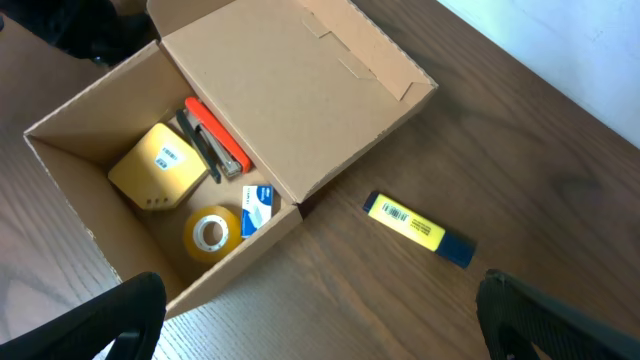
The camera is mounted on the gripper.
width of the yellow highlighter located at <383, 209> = 0.9 inches.
